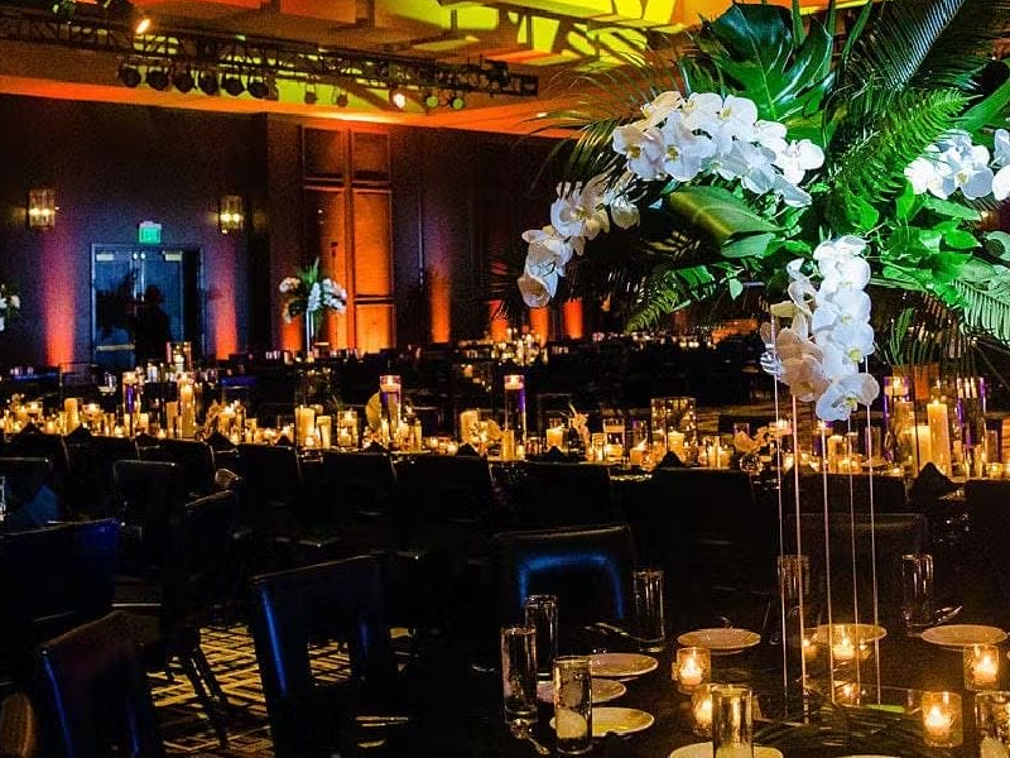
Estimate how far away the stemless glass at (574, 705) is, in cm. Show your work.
Endpoints: (573, 656), (570, 755)
Real size ≈ 14.4 cm
Size in pixels = √((573 − 570)² + (755 − 656)²) = 99 px
Focal length ≈ 1560 px
Depth = focal length × real size ÷ size in pixels = 1560 × 14.4 ÷ 99 = 226.9 cm
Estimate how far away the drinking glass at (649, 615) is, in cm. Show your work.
Endpoints: (648, 568), (650, 650)
Real size ≈ 15.9 cm
Size in pixels = √((650 − 648)² + (650 − 568)²) = 82 px
Depth = focal length × real size ÷ size in pixels = 1560 × 15.9 ÷ 82 = 302.5 cm
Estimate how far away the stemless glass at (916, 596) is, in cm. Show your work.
Endpoints: (917, 553), (920, 628)
Real size ≈ 14.7 cm
Size in pixels = √((920 − 917)² + (628 − 553)²) = 75 px
Depth = focal length × real size ÷ size in pixels = 1560 × 14.7 ÷ 75 = 305.8 cm
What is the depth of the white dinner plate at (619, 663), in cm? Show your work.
Endpoints: (589, 665), (659, 665)
Real size ≈ 12.8 cm
Size in pixels = 659 − 589 = 70 px
Depth = focal length × real size ÷ size in pixels = 1560 × 12.8 ÷ 70 = 285.3 cm
